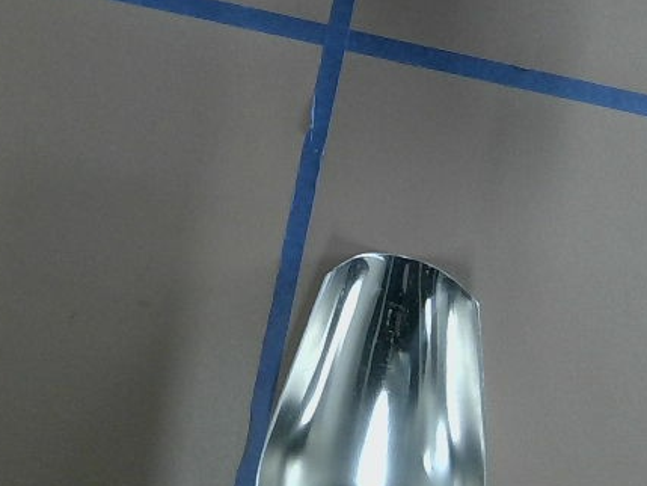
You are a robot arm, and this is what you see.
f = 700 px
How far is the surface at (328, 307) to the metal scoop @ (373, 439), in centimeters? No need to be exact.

About 6 centimeters.

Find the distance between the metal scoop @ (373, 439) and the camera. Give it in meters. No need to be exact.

Approximately 0.32 meters.

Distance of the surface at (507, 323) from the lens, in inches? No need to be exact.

Around 13 inches.

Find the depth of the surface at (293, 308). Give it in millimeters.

Around 333 millimeters.

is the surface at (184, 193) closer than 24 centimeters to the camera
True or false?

False

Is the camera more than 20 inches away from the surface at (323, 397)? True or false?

False

